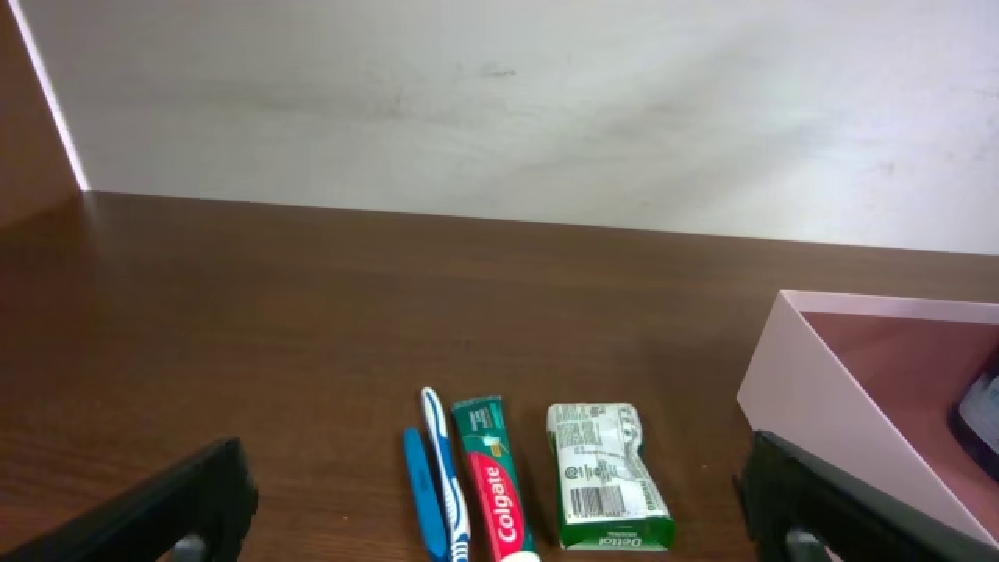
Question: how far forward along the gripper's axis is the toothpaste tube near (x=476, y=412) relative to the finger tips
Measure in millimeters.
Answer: ~187mm.

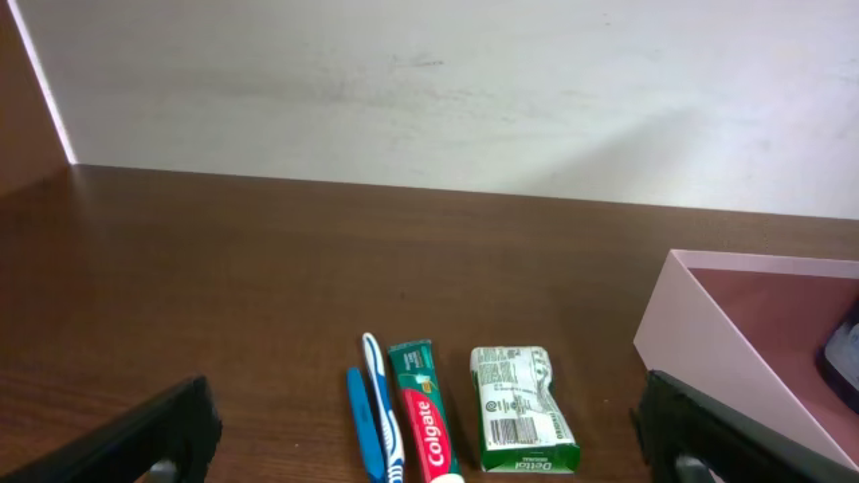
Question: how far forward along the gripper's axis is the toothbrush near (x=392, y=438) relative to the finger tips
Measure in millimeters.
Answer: ~114mm.

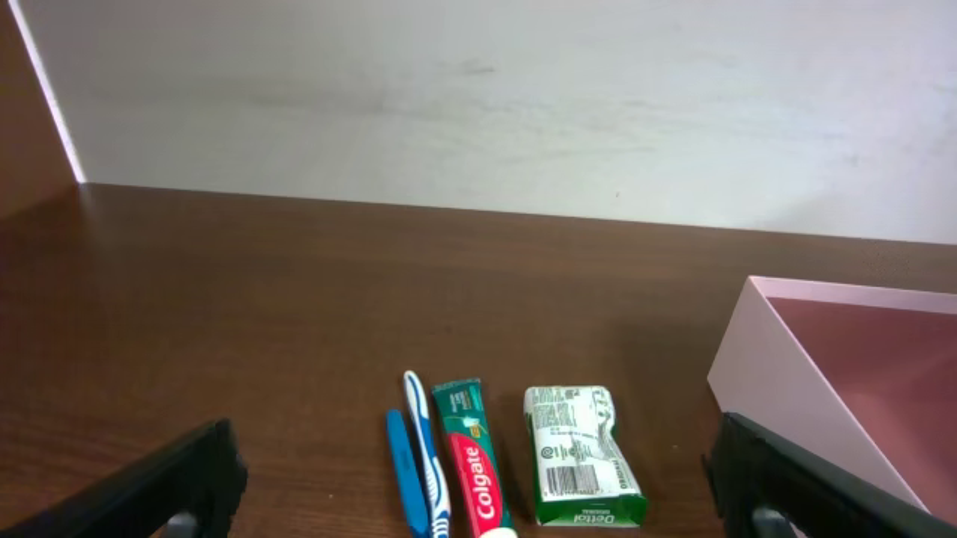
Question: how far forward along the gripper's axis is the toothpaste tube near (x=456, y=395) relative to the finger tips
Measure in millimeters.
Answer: ~186mm.

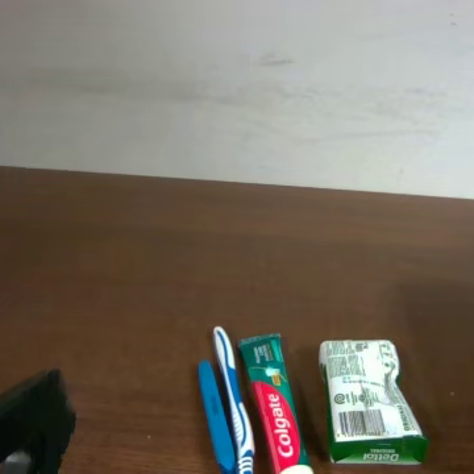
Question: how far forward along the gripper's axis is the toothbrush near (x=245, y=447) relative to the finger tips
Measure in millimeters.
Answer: ~101mm.

